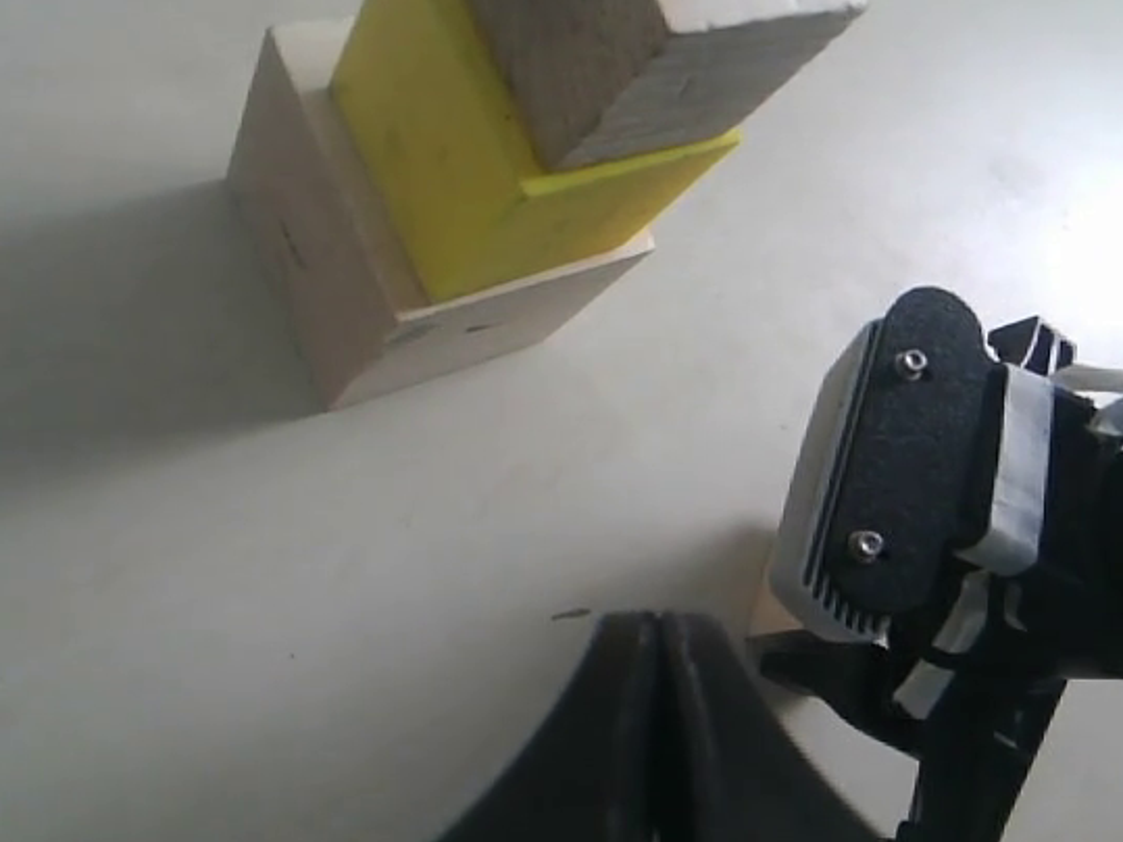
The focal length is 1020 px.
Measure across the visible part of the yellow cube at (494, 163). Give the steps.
Physical size ≈ 8.0 cm
Opposite edges: (336, 71), (626, 240)
Size in the image = √((626 − 336)² + (240 − 71)²) = 336 px
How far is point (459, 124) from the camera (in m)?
0.21
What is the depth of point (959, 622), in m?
0.25
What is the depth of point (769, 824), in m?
0.07
